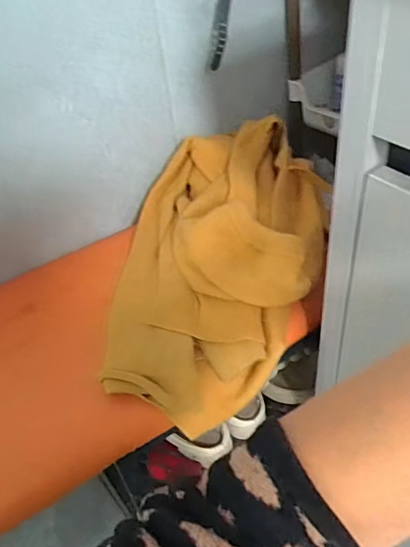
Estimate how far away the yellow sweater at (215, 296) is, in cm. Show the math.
Opposite edges: (277, 117), (141, 399)
Actual size ~ 36.9 cm
Size in the image = sqrt((277 - 141)**2 + (399 - 117)**2) = 313 px
Focal length ~ 490 px
Depth = focal length * actual size / size in the image = 490 * 36.9 / 313 = 57.8 cm
